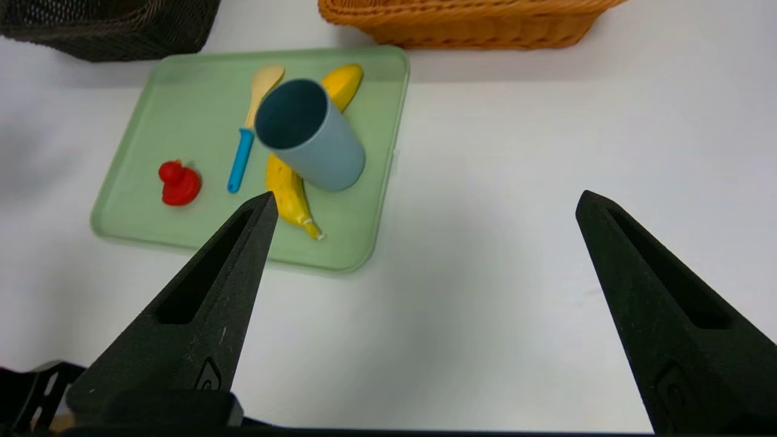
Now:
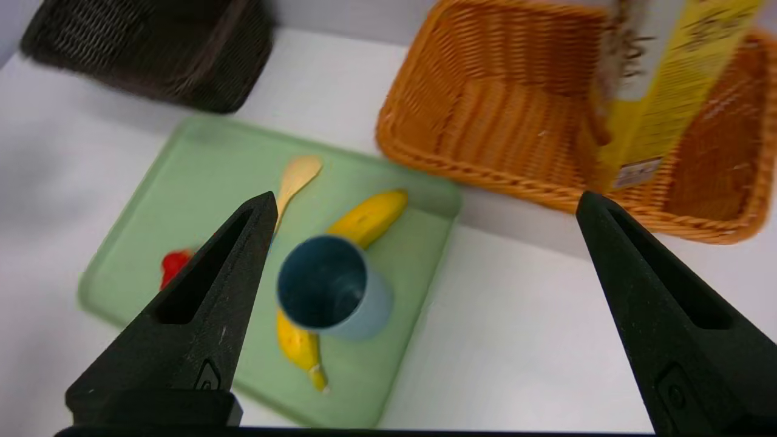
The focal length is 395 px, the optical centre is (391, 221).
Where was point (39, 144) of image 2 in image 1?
[28, 123]
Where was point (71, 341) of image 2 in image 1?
[94, 267]
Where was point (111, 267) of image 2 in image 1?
[116, 200]
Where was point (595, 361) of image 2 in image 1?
[543, 154]
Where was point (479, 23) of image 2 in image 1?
out of view
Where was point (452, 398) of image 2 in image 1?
[429, 215]
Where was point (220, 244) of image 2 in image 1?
on the gripper
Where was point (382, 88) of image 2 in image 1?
out of view
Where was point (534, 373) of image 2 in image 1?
[494, 178]
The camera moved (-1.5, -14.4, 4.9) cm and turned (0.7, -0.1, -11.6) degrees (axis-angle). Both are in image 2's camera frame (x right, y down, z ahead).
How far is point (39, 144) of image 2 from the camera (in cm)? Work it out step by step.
In image 1: (28, 123)
Lens distortion: small
Corrected for the turn = (28, 123) rotated by (-0.7, 0.1, 11.6) degrees = (57, 58)
Parallax in y = 58 − 144 = -86 px
Pixels from centre = 58 − 221 = -163 px
Depth = (focal length × move down − pixels from centre × move ahead) ÷ parallax = (395 × (-14.4) − (-163) × 4.9) ÷ (-86) = (-5688 − (-798.7)) ÷ (-86) = -4889.3 ÷ (-86) = 56.9 cm
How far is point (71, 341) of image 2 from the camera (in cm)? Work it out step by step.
In image 1: (94, 267)
Lens distortion: small
Corrected for the turn = (94, 267) rotated by (-0.7, 0.1, 11.6) degrees = (91, 211)
Parallax in y = 211 − 341 = -130 px
Pixels from centre = 211 − 221 = -10 px
Depth = (focal length × move down − pixels from centre × move ahead) ÷ parallax = (395 × (-14.4) − (-10) × 4.9) ÷ (-130) = (-5688 − (-49)) ÷ (-130) = -5639 ÷ (-130) = 43.4 cm
